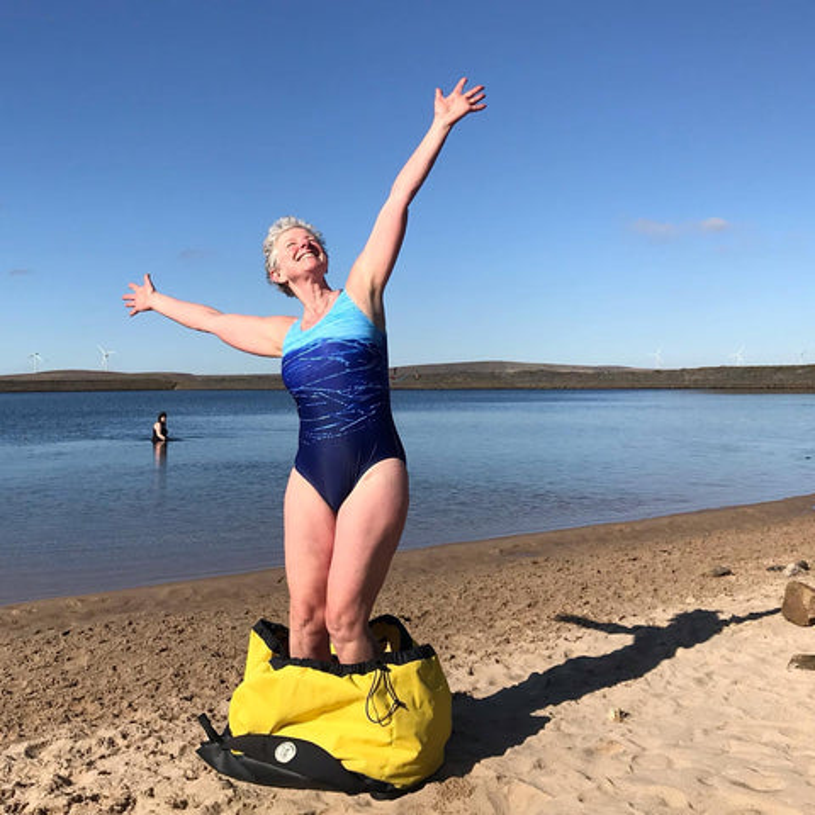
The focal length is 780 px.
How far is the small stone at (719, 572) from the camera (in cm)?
875.0
